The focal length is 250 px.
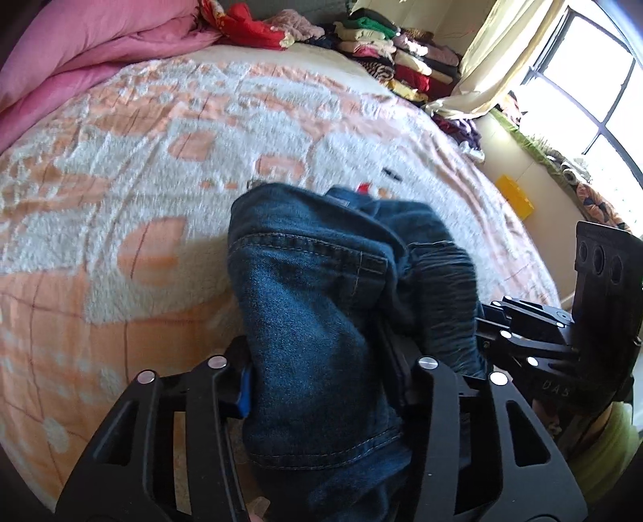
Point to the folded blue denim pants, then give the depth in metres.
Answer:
(321, 305), 0.101 metres

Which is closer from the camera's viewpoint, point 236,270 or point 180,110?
point 236,270

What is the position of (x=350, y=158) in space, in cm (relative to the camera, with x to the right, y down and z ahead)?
(3.6, -11.9, 28.2)

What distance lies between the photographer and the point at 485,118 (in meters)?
1.346

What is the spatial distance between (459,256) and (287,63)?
0.787m

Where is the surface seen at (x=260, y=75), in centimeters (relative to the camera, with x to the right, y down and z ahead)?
(-12.5, -37.4, 40.3)

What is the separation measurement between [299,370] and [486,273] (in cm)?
26.9

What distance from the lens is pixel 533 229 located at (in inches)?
46.40

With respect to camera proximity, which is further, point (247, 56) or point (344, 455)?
point (247, 56)

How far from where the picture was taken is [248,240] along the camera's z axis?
0.102m

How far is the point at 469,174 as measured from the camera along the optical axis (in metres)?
0.440

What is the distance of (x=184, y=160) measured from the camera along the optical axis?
186 millimetres

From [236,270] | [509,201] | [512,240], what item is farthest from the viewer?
[509,201]

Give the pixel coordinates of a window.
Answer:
(582, 100)

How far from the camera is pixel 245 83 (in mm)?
354

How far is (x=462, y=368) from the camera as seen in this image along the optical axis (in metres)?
0.098

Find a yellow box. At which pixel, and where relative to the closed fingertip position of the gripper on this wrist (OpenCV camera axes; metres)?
(514, 196), offset (1.241, -0.416, 1.069)

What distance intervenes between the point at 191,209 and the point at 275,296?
11.4cm

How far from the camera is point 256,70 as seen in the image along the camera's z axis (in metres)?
0.400
